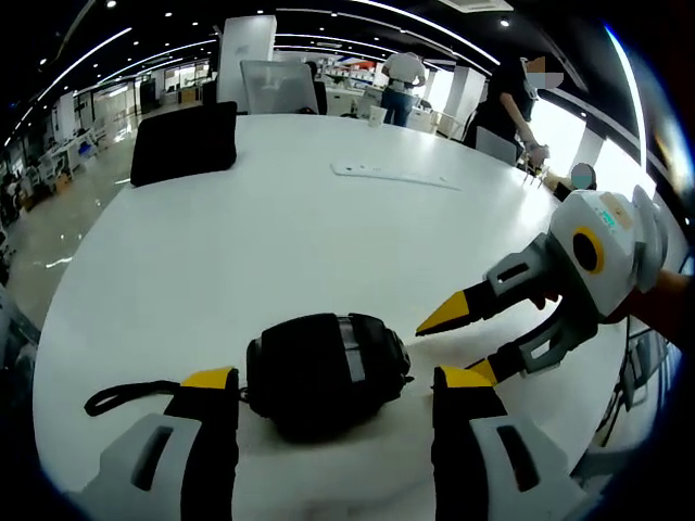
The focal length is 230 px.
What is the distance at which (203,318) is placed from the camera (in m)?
0.172

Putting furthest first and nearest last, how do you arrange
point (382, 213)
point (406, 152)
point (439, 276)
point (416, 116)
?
1. point (416, 116)
2. point (406, 152)
3. point (382, 213)
4. point (439, 276)

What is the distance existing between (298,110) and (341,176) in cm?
82.9

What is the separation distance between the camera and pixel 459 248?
12.12 inches

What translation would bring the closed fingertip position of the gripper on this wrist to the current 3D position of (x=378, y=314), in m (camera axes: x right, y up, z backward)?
(0.030, 0.012, -0.094)

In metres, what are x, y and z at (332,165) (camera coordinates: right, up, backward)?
(-0.020, 0.198, -0.427)

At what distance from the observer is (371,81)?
12.941 feet

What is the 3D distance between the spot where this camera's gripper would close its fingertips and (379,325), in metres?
0.032

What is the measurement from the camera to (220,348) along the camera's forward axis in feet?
0.517

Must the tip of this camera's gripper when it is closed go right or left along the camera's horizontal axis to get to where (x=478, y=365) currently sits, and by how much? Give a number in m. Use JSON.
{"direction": "right", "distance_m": 0.093}

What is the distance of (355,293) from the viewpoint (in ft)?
0.726

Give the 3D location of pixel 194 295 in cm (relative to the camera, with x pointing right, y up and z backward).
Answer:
(-14.2, -3.0, -18.4)

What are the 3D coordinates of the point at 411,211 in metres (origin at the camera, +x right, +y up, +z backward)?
(0.110, 0.087, -0.352)

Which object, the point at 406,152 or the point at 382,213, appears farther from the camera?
the point at 406,152

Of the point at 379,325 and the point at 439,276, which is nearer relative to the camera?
the point at 379,325

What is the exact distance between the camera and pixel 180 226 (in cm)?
24.5

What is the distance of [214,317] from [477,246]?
0.367 metres

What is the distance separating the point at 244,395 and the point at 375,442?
0.329ft

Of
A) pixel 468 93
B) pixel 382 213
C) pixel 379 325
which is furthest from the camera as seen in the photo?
pixel 468 93

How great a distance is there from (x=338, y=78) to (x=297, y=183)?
193.00 inches

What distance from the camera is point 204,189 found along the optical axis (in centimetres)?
31.1

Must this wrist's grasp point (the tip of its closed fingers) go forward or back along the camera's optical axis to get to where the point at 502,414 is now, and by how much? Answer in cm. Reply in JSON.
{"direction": "back", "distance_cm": 6.1}

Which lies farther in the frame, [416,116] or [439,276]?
[416,116]

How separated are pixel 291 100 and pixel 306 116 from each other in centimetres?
26.0

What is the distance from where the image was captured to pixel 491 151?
1025mm

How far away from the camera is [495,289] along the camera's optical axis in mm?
139
